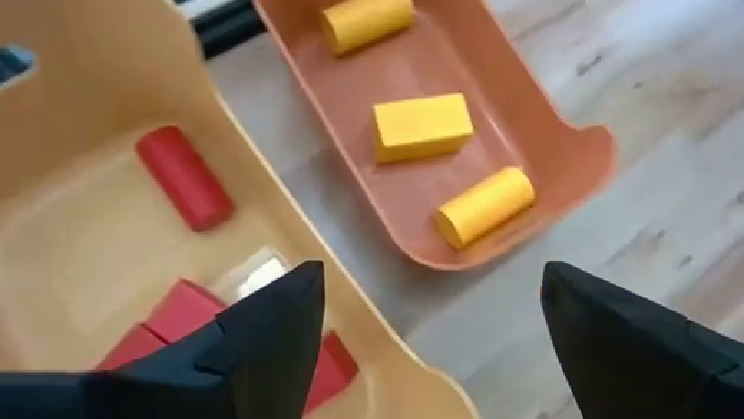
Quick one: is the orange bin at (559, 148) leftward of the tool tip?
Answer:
No
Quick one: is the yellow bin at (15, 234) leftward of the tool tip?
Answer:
Yes
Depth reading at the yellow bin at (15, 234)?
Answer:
Approx. 26.4 centimeters
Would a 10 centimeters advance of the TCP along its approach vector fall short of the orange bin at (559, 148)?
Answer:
Yes
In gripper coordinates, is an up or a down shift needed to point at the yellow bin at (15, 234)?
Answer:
Down
